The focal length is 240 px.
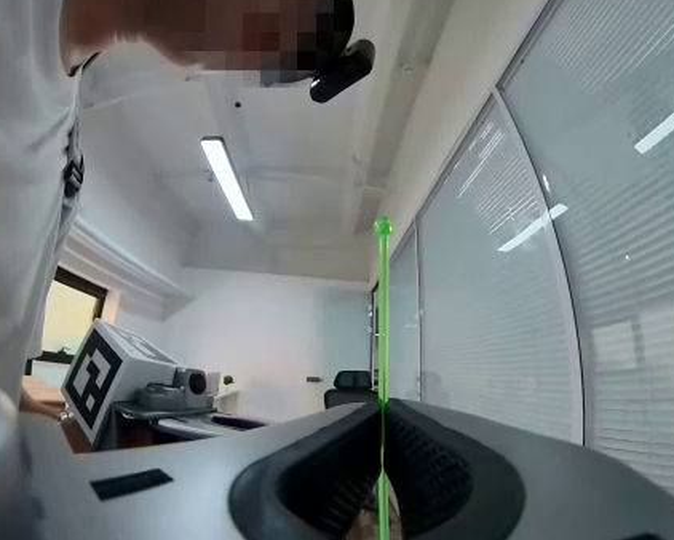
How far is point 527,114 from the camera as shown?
0.61 m

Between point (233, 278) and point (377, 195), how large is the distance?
2.47 metres

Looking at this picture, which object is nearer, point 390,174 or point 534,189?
point 534,189

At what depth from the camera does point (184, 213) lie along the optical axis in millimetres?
3613

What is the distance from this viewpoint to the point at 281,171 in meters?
2.99

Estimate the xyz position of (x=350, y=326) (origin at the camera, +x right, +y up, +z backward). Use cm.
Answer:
(18.6, -83.4, -350.1)

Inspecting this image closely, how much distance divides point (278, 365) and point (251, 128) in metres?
2.91

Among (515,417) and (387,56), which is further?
(387,56)

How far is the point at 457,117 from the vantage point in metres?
1.16

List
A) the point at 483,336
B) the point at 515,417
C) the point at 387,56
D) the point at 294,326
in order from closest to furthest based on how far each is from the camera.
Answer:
the point at 515,417
the point at 483,336
the point at 387,56
the point at 294,326

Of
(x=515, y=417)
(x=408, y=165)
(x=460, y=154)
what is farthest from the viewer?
(x=408, y=165)

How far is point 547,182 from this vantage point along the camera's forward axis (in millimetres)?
539

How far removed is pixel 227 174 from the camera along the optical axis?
7.222 ft

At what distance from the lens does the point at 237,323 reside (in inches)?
135.38

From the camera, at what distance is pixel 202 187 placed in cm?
316.6

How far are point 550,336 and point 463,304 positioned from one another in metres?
0.51

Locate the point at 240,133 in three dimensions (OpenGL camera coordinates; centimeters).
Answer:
(-109.2, 146.8, -245.1)

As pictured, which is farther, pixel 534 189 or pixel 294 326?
pixel 294 326

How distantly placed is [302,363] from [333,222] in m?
2.20

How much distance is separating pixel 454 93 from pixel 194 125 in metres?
2.49

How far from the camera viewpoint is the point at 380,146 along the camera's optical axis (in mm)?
2562

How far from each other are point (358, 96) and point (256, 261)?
2.75m

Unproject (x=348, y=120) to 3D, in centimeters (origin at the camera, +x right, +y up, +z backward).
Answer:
(7.2, 152.0, -226.6)
